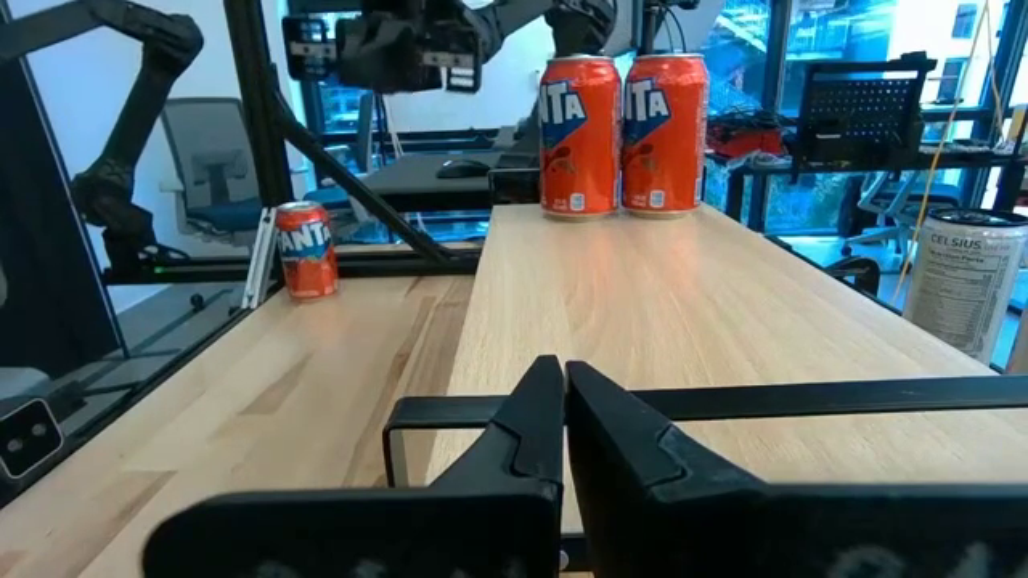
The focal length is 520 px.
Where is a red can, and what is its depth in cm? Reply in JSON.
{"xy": [305, 249], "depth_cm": 67.3}
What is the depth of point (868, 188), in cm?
349.1
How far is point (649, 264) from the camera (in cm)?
31.6
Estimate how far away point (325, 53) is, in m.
0.465
